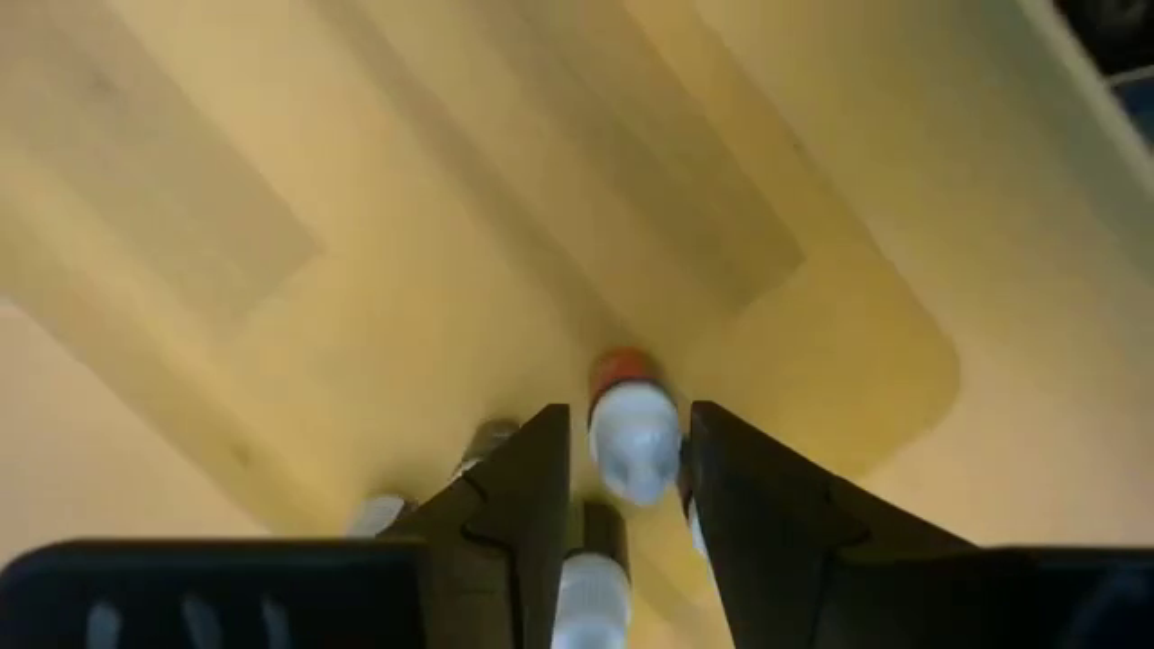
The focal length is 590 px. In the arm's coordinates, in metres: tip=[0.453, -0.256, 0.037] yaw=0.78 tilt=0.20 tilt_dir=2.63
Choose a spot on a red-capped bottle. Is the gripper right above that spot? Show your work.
Red-capped bottle: pixel (630, 433)
Where the gripper would land: (635, 432)
Gap right in the image ≈ -0.001 m
Gap up in the image ≈ 0.001 m
Image right, in the arm's axes = (cos(yaw), sin(yaw)) = (cos(0.78), sin(0.78)) = (0.711, 0.703)
Image up, in the arm's axes = (-sin(yaw), cos(yaw)) = (-0.703, 0.711)
Move = gap right × image right + gap up × image up = -0.001 × (0.711, 0.703) + 0.001 × (-0.703, 0.711) = (-0.001, 0.000) m
Goal = tip + move = (0.453, -0.256) + (-0.001, 0.000) = (0.452, -0.256) m
Length of the move = √((-0.001)² + 0.000²) = 0.001 m
Lined up (within 0.02 m)? 0.001 < 0.02, so yes
